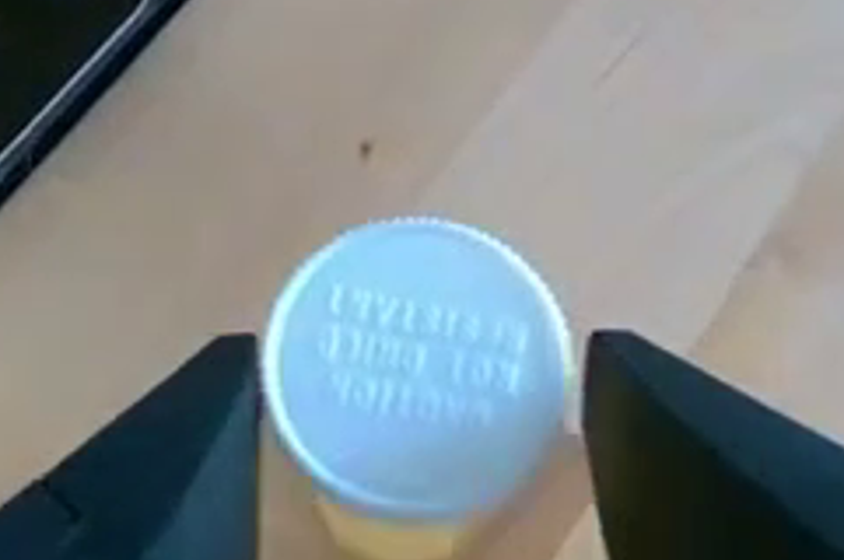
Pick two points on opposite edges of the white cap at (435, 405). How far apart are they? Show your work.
Physical size ≈ 2.7 cm
Edges: (327, 243), (504, 508)
Size in pixels = √((504 − 327)² + (508 − 243)²) = 319 px
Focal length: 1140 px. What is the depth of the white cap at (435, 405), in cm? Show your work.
Distance = focal length × physical size / size in pixels = 1140 × 2.7 / 319 = 9.6 cm
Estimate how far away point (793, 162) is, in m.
0.165
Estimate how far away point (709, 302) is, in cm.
15.7
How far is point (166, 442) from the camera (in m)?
0.080
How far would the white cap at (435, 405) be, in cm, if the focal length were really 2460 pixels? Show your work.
Distance = focal length × physical size / size in pixels = 2460 × 2.7 / 319 = 20.8 cm
